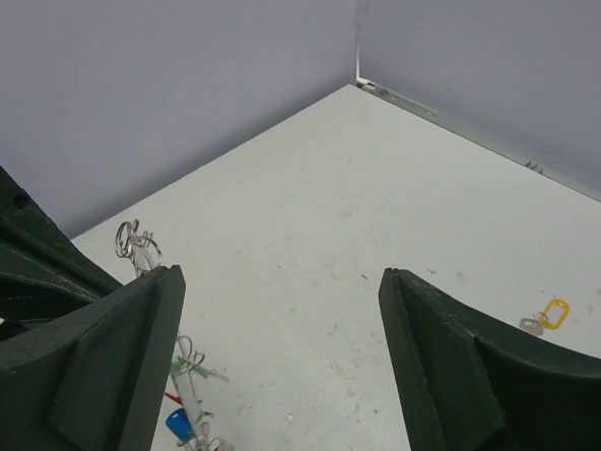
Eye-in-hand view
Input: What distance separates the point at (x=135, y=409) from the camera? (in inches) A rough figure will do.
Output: 4 inches
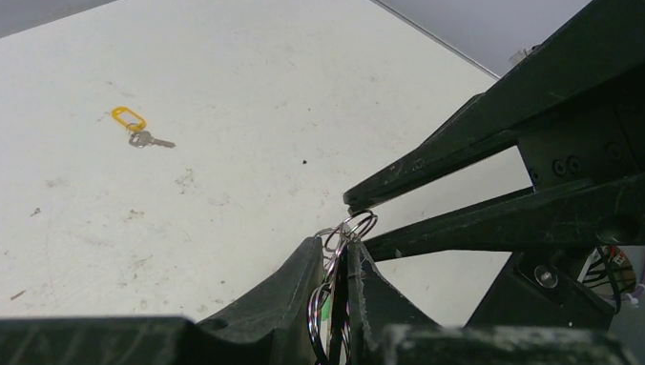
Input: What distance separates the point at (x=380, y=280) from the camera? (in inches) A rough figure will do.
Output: 4 inches
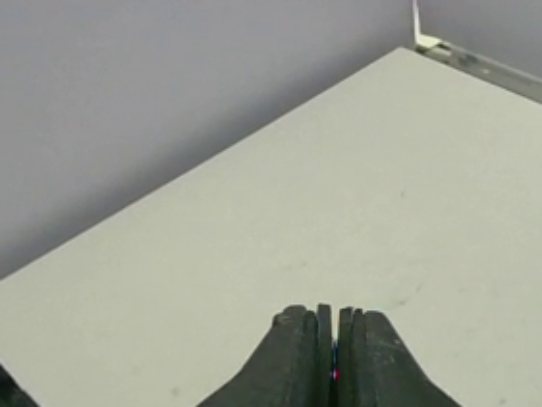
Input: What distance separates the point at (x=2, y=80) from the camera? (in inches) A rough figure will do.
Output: 28 inches
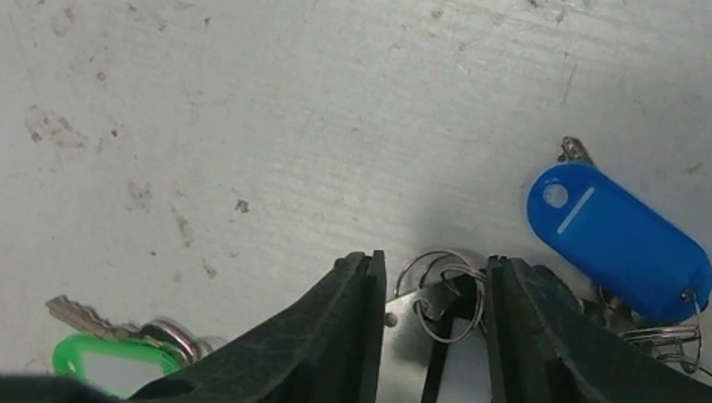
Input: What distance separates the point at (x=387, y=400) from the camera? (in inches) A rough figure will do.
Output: 7 inches
